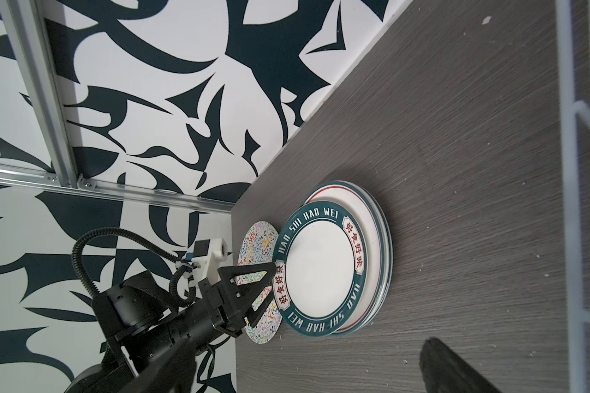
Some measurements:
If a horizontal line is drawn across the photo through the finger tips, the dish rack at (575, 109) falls above it.
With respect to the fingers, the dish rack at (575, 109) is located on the right.
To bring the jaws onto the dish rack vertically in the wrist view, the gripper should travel 0.073 meters up.
